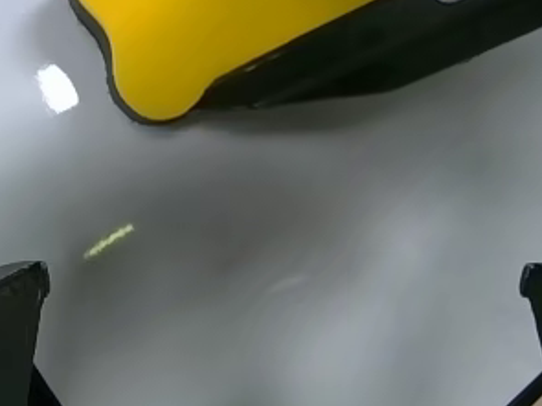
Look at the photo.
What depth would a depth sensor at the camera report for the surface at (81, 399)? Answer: 5.0 in
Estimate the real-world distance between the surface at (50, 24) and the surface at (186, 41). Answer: 1.1 in
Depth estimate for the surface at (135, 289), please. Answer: 5.3 in
